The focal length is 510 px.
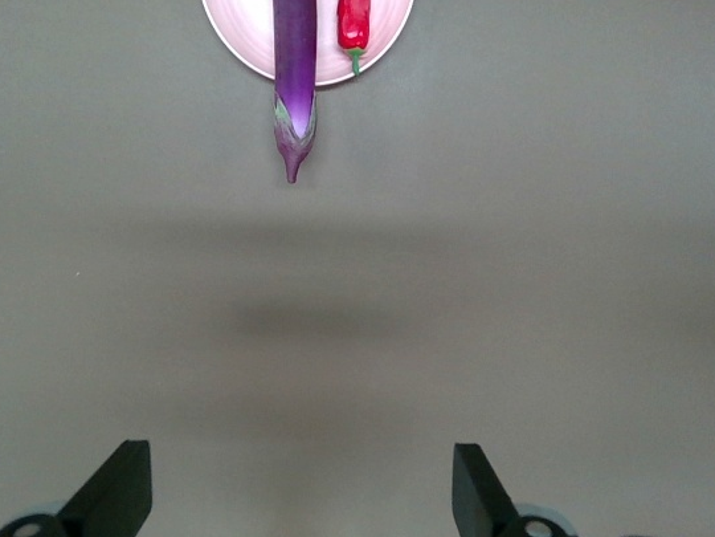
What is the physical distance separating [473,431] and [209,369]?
12.29 inches

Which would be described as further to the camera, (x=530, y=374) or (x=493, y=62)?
(x=530, y=374)

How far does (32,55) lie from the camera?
47.1 cm

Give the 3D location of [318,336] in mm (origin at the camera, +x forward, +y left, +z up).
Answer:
(565, 43, -74)

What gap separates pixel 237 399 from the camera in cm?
57.9

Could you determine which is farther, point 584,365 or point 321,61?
point 584,365

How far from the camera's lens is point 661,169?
542mm

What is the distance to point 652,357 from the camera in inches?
23.56

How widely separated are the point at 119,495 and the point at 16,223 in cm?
49.3

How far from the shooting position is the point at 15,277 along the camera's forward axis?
0.526 meters

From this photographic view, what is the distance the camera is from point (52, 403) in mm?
565

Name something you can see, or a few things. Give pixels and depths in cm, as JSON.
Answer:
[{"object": "eggplant", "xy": [294, 29], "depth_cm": 43.7}]

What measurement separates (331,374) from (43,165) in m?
0.372

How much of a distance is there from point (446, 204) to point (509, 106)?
0.375ft

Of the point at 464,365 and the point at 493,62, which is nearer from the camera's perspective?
the point at 493,62

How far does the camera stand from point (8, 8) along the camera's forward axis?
0.459 m

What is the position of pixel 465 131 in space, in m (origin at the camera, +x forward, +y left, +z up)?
(0.519, -0.108, 0.137)

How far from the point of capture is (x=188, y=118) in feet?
1.629
